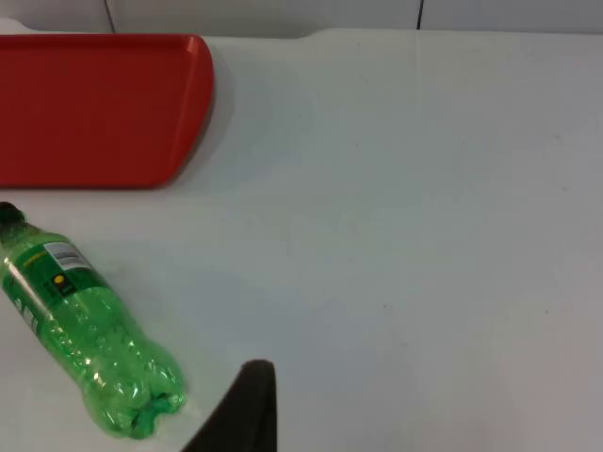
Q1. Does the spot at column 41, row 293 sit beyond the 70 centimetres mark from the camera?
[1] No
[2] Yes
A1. 1

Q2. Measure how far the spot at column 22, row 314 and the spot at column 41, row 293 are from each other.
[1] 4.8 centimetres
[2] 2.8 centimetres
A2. 2

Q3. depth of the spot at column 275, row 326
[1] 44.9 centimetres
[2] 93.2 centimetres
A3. 1

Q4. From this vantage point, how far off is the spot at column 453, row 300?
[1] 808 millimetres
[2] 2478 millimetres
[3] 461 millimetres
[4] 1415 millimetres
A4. 3

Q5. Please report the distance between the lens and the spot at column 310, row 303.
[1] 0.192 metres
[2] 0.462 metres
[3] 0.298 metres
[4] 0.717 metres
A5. 2

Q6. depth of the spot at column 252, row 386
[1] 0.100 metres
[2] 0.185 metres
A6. 1

